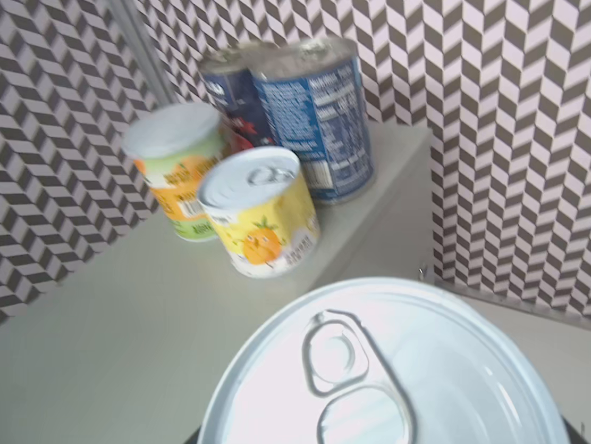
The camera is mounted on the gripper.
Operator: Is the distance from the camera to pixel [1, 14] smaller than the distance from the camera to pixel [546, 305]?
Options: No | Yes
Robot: No
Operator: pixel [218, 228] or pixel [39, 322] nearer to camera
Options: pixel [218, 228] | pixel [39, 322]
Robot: pixel [218, 228]
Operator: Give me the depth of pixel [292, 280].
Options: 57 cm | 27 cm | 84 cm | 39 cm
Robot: 27 cm
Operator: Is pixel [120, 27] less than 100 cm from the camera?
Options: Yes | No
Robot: Yes
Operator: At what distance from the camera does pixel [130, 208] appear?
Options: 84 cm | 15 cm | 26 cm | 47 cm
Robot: 84 cm
